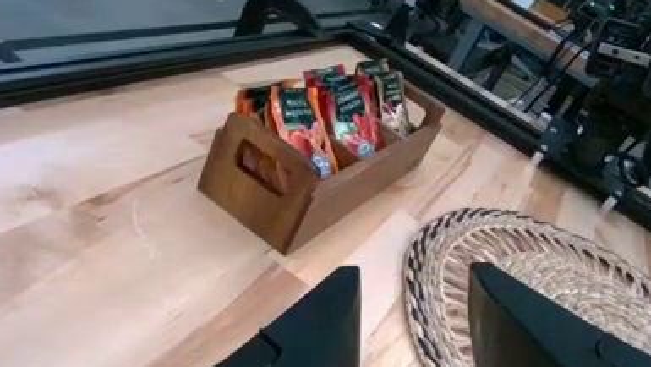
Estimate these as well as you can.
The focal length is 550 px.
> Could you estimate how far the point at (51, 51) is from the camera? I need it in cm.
228.0 centimetres.
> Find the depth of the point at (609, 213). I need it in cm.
66.4 centimetres.
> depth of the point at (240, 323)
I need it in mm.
295 millimetres.
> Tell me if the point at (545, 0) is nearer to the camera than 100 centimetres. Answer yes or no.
No.
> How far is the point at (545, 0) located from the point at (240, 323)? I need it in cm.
218.9 centimetres.
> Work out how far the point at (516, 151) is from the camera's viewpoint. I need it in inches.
28.0 inches.
